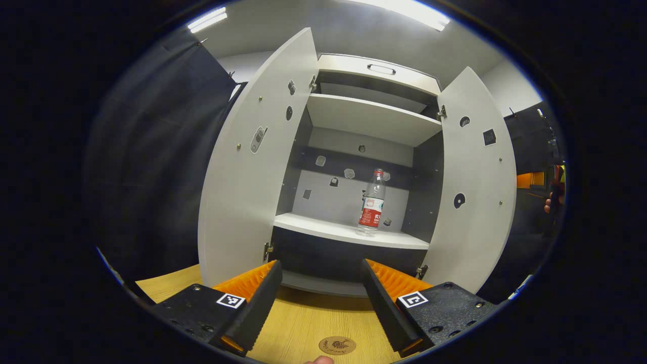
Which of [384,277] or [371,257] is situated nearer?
[384,277]

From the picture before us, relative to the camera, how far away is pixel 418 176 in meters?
0.581

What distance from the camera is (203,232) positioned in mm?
152

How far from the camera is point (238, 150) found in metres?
0.202

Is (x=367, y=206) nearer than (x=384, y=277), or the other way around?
(x=384, y=277)

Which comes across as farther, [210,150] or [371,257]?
[210,150]

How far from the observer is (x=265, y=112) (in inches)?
9.43

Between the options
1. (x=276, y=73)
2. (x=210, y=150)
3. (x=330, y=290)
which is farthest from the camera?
(x=210, y=150)

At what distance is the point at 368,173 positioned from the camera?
2.186ft

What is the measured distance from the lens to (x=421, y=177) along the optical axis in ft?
1.812

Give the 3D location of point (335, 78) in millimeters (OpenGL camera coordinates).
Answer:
(52, 471, -501)

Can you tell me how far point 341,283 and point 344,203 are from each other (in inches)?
14.42

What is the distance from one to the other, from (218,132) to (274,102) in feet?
3.057

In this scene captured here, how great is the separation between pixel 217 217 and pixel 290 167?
1.166ft

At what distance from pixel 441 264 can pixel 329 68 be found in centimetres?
78.5

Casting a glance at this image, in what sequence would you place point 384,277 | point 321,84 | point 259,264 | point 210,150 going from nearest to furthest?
point 384,277 < point 259,264 < point 321,84 < point 210,150

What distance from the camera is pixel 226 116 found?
901 mm

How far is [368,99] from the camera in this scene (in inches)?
23.97

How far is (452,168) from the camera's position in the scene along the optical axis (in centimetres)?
34.5

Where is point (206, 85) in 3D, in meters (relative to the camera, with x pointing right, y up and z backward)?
(-0.730, 0.711, -0.621)

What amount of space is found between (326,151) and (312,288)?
59.5 cm

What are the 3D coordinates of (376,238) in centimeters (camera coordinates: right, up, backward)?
(15.8, -18.1, -42.9)

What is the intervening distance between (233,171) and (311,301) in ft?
1.848
